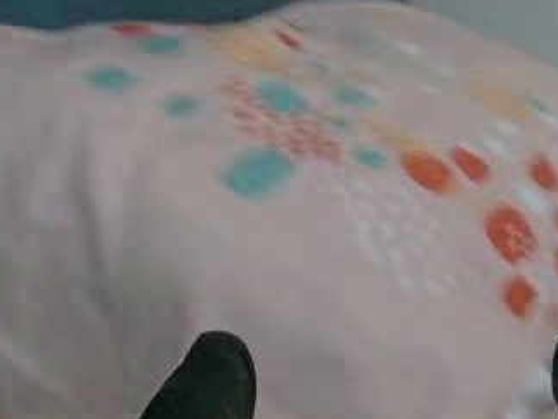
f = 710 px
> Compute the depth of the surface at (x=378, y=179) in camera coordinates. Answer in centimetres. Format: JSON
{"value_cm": 33.0}
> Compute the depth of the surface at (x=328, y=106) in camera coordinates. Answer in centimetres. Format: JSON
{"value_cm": 37.4}
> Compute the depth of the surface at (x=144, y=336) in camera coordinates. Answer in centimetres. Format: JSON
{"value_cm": 27.2}
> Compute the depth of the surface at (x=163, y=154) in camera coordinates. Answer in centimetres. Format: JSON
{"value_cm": 30.9}
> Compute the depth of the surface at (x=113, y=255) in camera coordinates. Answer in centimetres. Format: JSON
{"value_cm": 28.4}
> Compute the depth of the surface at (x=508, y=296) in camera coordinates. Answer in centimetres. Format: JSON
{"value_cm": 32.3}
